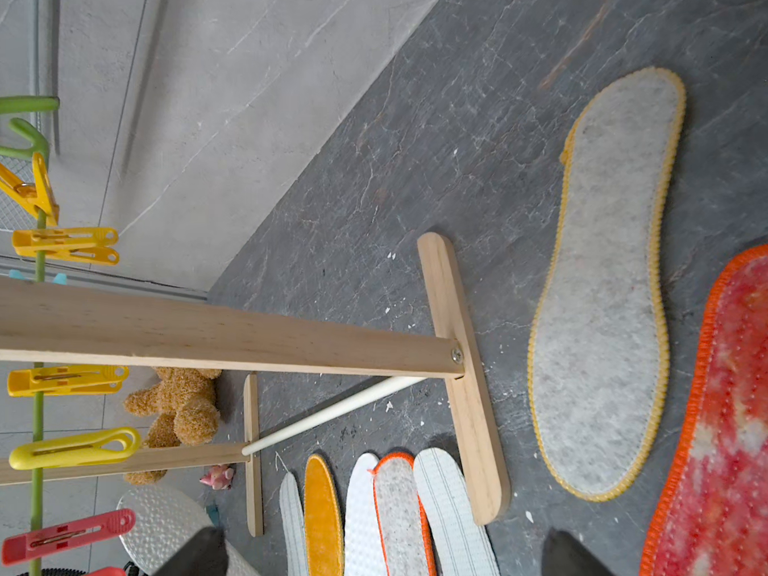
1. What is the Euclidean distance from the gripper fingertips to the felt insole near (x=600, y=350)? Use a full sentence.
From the fingertips, the distance to the felt insole near (x=600, y=350) comes to 18.3 centimetres.
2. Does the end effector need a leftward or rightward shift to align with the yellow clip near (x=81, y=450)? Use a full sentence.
To grasp the yellow clip near (x=81, y=450), the jaws have to slide left.
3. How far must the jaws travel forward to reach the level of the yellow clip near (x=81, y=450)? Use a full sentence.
The forward distance from the fingertips along the gripper's axis to the yellow clip near (x=81, y=450) is 8.9 centimetres.
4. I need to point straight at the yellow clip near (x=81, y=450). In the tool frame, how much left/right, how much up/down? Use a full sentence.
Aligning the claw with the yellow clip near (x=81, y=450) in the gripper's frame takes 16.2 centimetres left and 5.4 centimetres down.
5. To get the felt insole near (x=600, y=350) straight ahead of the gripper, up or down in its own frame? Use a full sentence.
In the gripper frame, pointing straight at the felt insole near (x=600, y=350) requires the gripper to move down.
